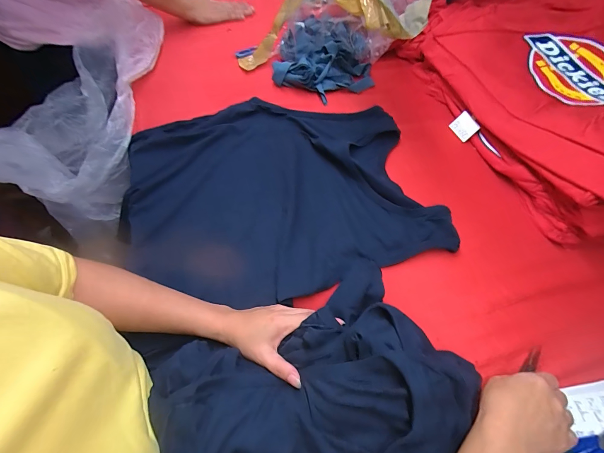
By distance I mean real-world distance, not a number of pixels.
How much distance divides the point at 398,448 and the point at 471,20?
764 mm

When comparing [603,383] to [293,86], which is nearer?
[603,383]

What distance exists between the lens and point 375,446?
295 millimetres

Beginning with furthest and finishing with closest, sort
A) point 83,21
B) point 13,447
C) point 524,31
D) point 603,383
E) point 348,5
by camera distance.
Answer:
1. point 83,21
2. point 524,31
3. point 348,5
4. point 603,383
5. point 13,447

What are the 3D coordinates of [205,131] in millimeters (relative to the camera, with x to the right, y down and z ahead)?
(-193, -190, 581)

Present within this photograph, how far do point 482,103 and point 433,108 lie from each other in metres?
0.105

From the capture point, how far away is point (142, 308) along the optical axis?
0.362 metres

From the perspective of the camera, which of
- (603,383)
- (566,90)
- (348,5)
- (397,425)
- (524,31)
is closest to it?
(397,425)

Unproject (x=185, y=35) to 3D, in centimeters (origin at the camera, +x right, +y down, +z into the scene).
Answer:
(-29.7, -48.6, 74.0)

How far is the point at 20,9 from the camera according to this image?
635 millimetres

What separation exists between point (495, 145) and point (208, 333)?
2.034ft

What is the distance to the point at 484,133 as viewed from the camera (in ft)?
1.939

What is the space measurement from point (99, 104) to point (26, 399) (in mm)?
809

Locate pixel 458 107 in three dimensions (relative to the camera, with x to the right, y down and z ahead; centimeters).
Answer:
(34.1, -26.0, 63.1)

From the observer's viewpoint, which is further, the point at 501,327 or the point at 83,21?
the point at 83,21

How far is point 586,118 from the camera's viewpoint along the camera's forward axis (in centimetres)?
46.4

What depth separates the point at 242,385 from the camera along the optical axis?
31.8 centimetres

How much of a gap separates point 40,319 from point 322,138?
506mm

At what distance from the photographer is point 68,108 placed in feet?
2.437

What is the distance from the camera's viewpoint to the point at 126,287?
36.3cm

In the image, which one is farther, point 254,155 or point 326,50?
point 326,50

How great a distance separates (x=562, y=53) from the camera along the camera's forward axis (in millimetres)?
562

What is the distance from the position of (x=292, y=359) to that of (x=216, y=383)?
90mm
